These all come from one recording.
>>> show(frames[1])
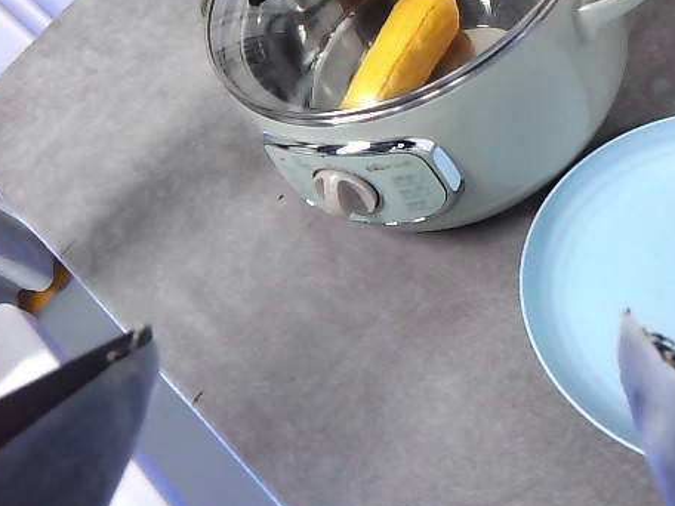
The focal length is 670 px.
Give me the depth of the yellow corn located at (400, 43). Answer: 413 millimeters.
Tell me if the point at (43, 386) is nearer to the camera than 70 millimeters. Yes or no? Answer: No.
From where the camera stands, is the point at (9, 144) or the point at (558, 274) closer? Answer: The point at (558, 274).
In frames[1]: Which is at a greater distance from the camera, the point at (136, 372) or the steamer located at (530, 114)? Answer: The steamer located at (530, 114).
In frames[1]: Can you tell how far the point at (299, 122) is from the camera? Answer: 352 millimeters.
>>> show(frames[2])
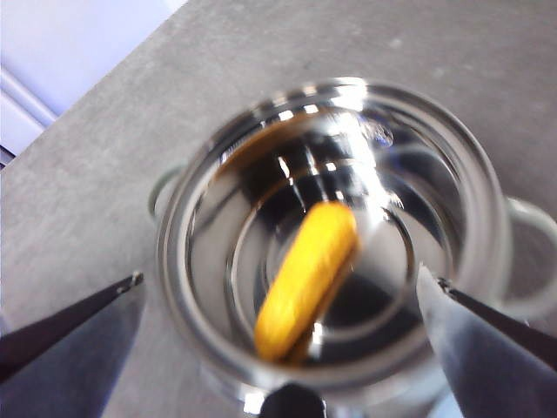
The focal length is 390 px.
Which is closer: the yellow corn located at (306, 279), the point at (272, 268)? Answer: The yellow corn located at (306, 279).
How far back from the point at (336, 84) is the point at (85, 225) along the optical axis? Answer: 212 millimeters.
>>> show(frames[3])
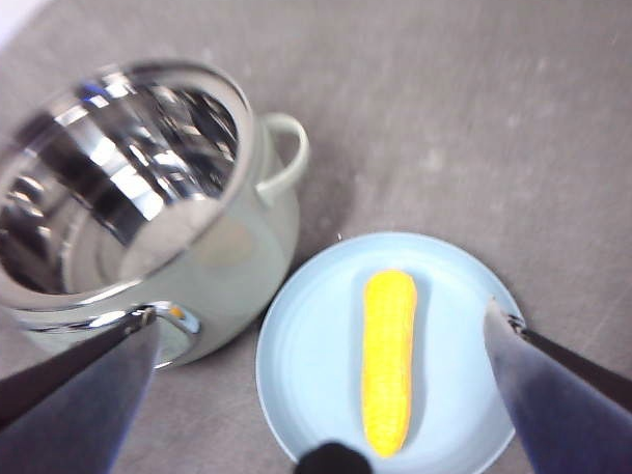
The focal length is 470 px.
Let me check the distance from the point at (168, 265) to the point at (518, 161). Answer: 325 millimeters.
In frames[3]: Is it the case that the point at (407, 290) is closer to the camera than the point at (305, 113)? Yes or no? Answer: Yes.
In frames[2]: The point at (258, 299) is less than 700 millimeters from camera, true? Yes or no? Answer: Yes.
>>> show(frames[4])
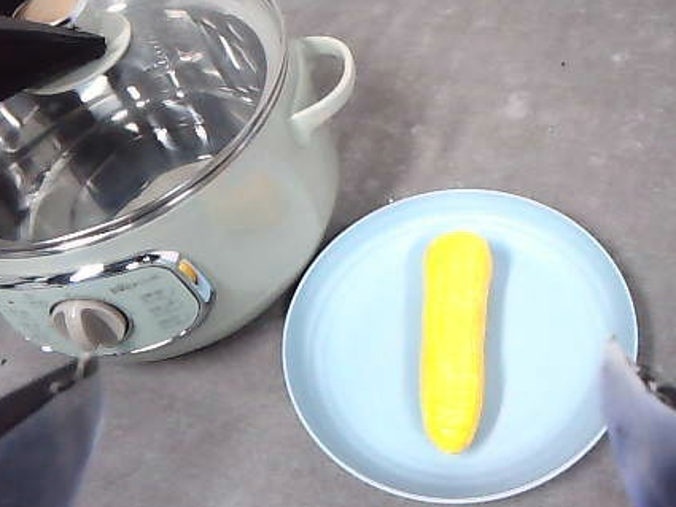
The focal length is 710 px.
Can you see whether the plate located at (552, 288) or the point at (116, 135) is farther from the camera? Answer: The point at (116, 135).
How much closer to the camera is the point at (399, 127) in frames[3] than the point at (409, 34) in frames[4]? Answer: 111 millimeters.
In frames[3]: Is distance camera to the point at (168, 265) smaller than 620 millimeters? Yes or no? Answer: Yes.
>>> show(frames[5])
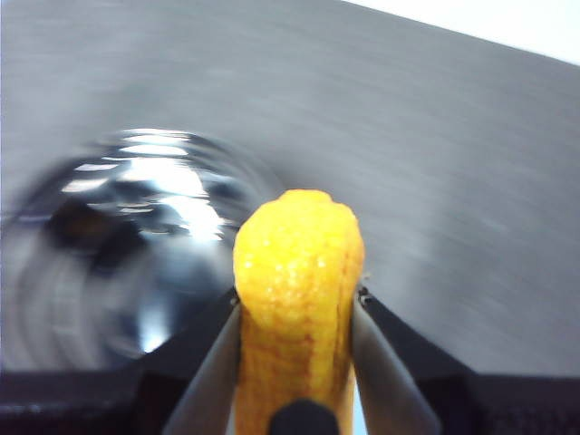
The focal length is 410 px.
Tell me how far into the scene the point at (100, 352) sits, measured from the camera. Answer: 352 millimeters.
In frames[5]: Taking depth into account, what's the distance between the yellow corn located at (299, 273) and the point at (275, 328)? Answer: 16 millimeters.
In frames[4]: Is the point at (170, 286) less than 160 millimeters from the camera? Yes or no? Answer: No.
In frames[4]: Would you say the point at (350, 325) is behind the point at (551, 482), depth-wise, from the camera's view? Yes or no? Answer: Yes.
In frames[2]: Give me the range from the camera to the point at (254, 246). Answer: 349 millimeters.
